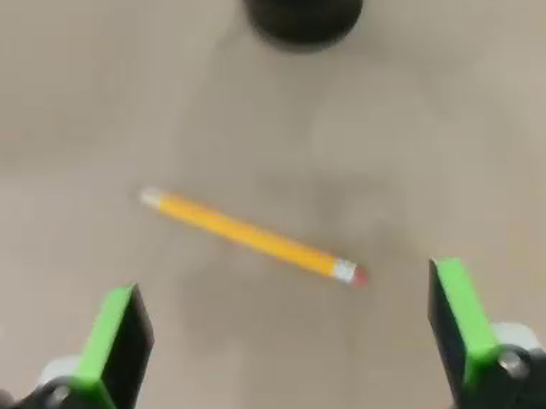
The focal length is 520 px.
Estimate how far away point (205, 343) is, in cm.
32.0
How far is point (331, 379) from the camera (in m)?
0.306
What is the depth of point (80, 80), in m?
0.367
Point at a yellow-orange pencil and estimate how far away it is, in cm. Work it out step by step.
Location: (171, 204)
Edges: (140, 194), (366, 279)
Apparent size = √((366 − 140)² + (279 − 194)²) = 241 px
Physical size ≈ 15.8 cm
Distance = focal length × physical size / apparent size = 520 × 15.8 / 241 = 34.1 cm
